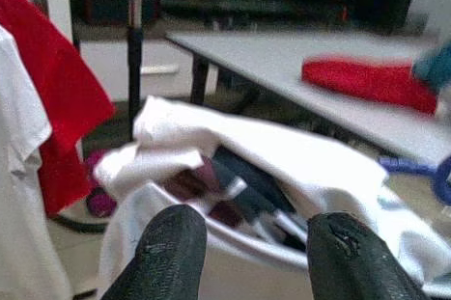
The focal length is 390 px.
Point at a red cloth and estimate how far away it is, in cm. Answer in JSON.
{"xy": [366, 79], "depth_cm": 59.4}
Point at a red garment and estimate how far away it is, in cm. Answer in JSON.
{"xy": [76, 103], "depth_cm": 57.1}
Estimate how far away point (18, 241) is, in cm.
67.9
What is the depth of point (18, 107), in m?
0.533
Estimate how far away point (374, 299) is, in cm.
6.4
